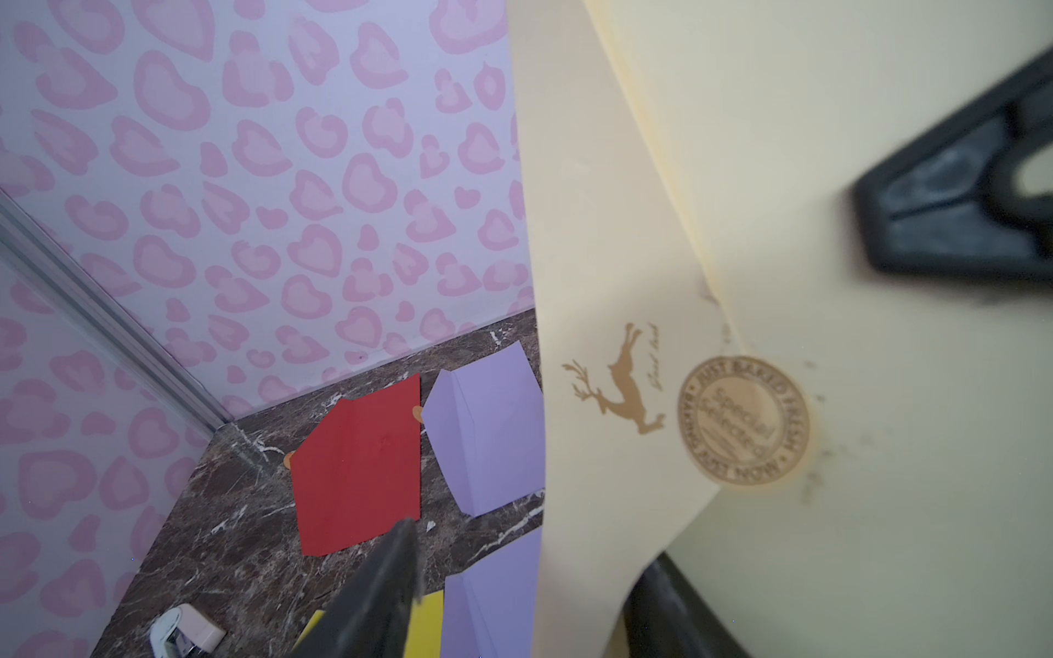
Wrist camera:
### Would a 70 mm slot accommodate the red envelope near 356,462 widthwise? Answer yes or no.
No

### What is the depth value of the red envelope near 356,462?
462 mm

